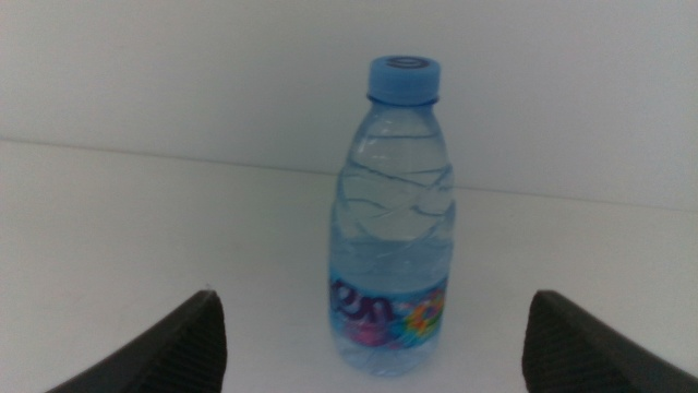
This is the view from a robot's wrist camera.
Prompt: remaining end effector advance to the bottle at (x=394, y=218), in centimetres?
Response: 11.3

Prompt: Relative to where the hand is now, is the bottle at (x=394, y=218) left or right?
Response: right

